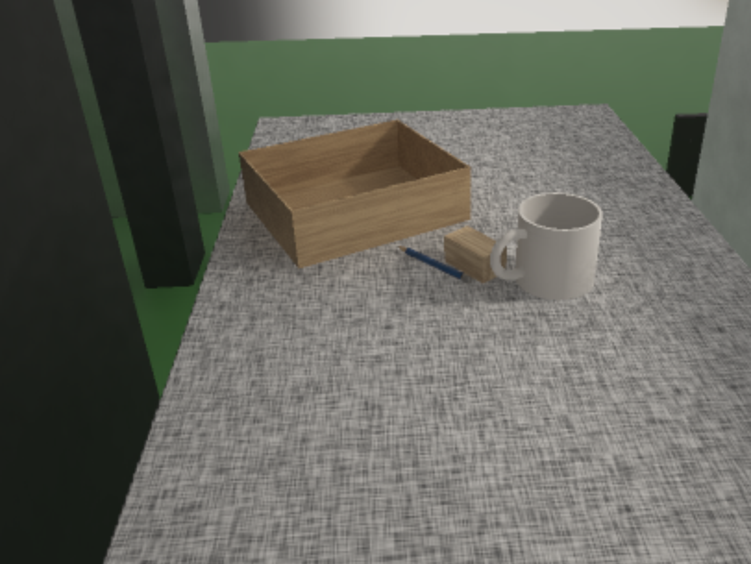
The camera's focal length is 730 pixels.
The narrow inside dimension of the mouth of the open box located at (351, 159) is 0.18 m.
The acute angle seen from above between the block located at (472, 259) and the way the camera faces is 35°.
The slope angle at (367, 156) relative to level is 90°.
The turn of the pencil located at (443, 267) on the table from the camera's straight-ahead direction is 41°.
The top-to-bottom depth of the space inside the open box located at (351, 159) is 0.07 m.
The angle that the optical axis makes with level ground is 33°.
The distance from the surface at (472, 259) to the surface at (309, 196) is 0.27 m.
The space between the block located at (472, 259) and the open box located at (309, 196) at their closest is 0.06 m.
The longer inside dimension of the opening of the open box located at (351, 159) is 0.21 m.
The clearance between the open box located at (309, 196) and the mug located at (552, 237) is 0.11 m.
